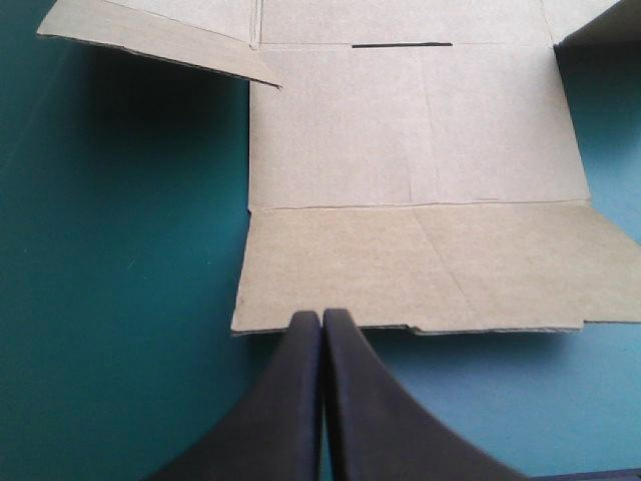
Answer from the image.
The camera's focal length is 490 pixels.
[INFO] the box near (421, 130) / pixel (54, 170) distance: 17.6 centimetres
